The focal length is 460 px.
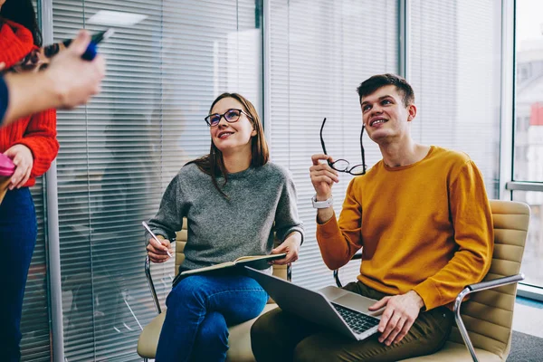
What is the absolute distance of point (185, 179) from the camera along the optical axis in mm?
2080

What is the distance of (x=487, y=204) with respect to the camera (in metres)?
1.61

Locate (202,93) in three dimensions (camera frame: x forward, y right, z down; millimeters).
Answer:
(2838, -424, -535)

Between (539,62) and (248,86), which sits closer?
(248,86)

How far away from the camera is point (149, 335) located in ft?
5.88

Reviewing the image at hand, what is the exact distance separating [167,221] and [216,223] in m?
0.27

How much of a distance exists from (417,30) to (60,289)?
126 inches

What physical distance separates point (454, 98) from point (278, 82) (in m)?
1.73

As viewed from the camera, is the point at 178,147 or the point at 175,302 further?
the point at 178,147

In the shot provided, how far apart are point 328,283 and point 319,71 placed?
5.07ft

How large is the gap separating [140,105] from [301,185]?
1.22 metres

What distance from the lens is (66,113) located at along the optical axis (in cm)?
240

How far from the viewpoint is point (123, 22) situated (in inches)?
101

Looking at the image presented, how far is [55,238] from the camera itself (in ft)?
7.69

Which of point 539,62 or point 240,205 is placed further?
point 539,62

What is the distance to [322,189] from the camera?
1.75 metres

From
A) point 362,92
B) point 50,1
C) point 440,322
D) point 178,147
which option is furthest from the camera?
point 178,147

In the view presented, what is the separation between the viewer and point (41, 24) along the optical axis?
89.7 inches

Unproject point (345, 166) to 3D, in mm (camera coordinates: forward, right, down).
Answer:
(1813, 289, -58)

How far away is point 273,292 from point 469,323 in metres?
0.73

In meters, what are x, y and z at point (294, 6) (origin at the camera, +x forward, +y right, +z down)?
(3.18, 0.16, -1.19)

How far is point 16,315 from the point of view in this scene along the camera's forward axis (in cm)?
151

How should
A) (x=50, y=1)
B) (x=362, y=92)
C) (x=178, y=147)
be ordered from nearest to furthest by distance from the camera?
(x=362, y=92) < (x=50, y=1) < (x=178, y=147)
